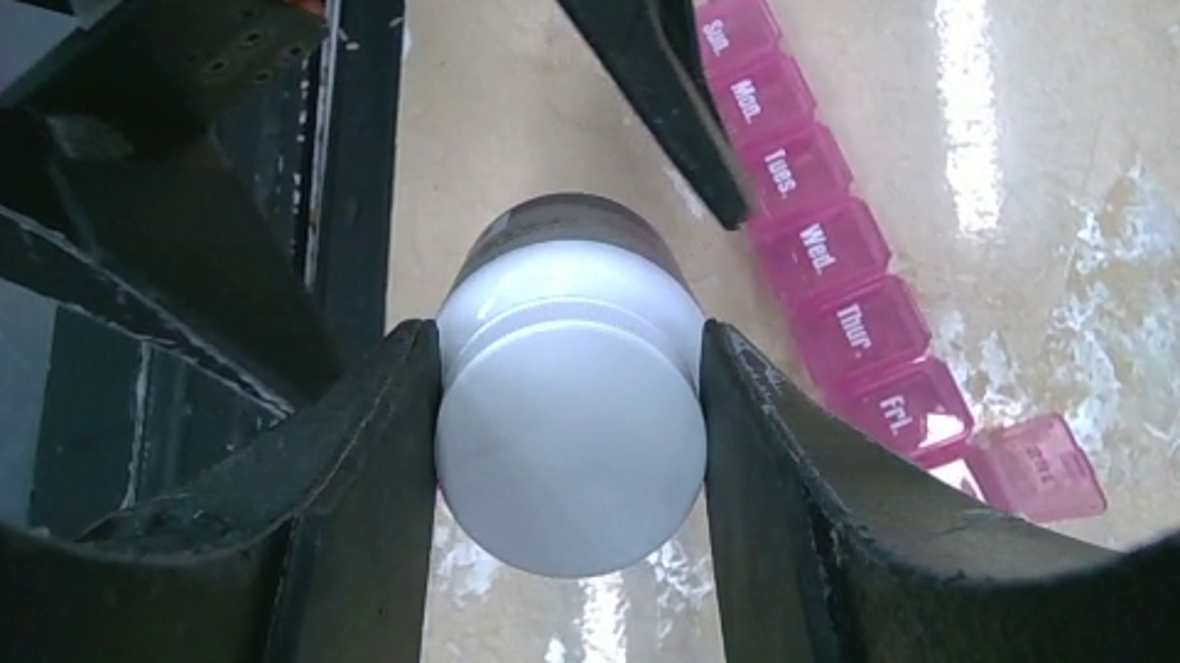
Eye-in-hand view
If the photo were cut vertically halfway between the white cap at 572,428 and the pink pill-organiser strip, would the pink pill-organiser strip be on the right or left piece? Right.
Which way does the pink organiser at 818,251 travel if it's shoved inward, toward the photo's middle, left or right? Left.
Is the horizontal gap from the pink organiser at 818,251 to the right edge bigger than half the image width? No.
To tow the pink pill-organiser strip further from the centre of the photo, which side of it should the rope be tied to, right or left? Right.
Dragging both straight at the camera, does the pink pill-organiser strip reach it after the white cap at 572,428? Yes.
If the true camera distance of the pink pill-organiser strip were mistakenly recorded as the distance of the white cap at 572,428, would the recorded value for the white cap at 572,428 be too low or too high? Too high.
